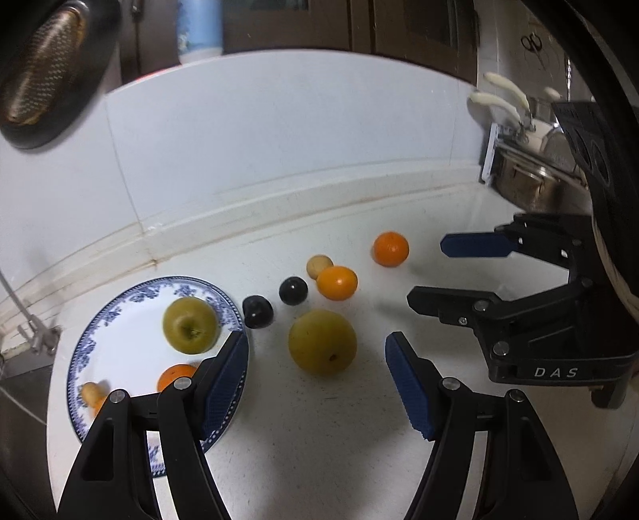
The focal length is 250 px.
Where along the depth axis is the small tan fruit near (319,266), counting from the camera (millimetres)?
Measured from the camera, the small tan fruit near (319,266) is 245mm away.
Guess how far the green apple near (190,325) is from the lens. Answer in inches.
In camera coordinates, the green apple near (190,325) has a depth of 6.8in.
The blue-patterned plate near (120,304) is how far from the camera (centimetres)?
Looking through the camera, the blue-patterned plate near (120,304) is about 22.2cm away.
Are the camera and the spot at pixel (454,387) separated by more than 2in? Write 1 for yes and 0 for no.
1
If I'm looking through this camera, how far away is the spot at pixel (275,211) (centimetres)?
The distance between the lens and the spot at pixel (275,211) is 34.1cm.
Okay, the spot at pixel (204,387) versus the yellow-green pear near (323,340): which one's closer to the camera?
Of the yellow-green pear near (323,340) and the spot at pixel (204,387), the one nearer the lens is the spot at pixel (204,387).
